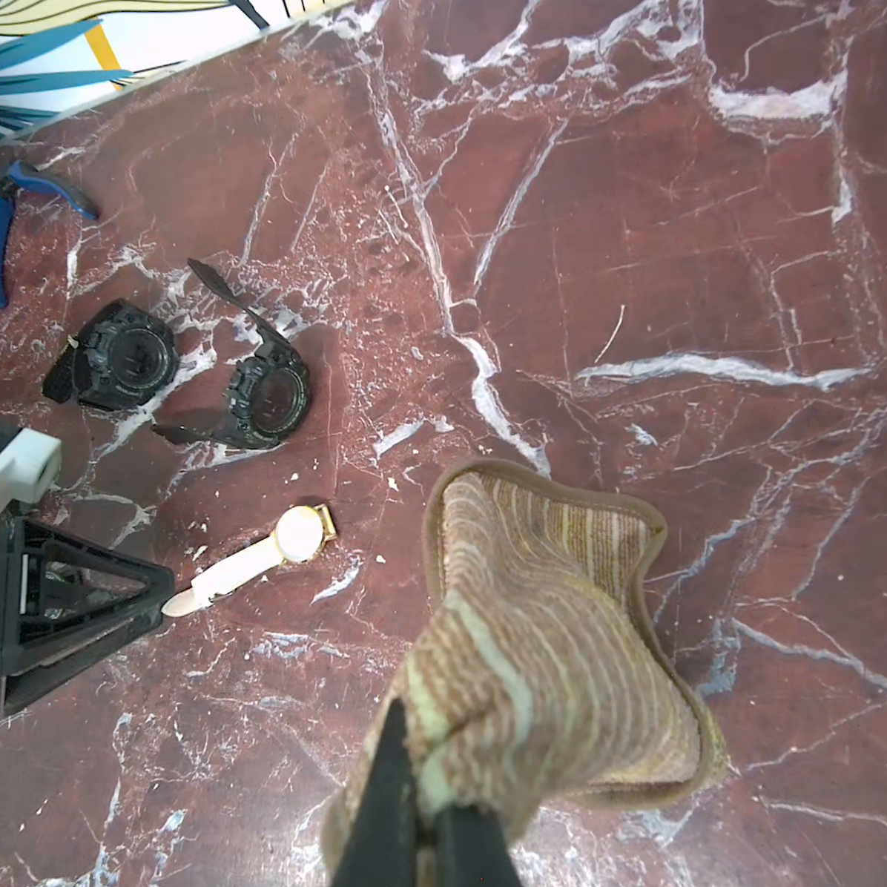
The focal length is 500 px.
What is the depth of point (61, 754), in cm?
31.5
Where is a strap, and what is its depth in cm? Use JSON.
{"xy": [233, 573], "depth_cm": 29.1}
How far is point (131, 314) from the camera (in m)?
0.330
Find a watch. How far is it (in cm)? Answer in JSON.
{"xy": [298, 535], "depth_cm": 28.8}
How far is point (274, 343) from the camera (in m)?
0.291
